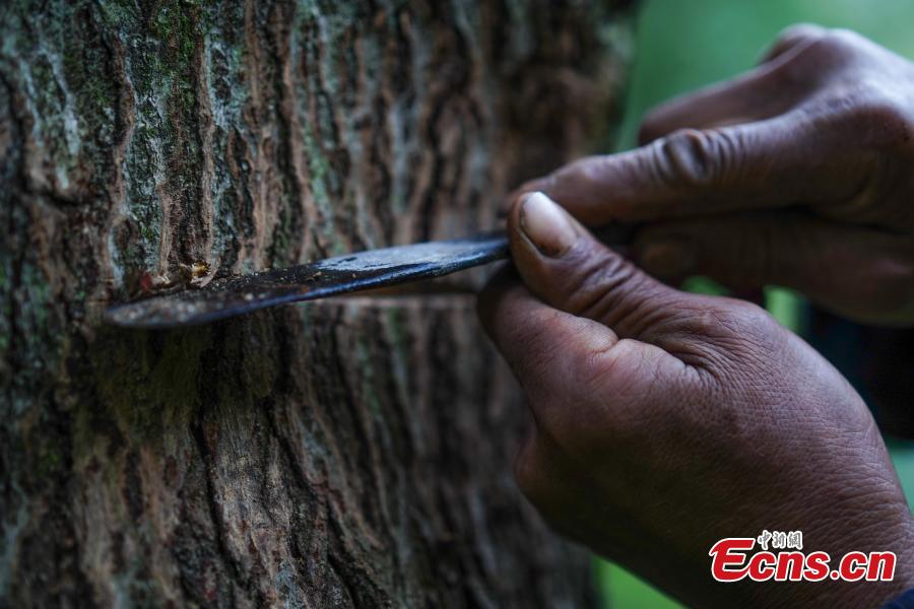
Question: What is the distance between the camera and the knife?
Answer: 9.6 in

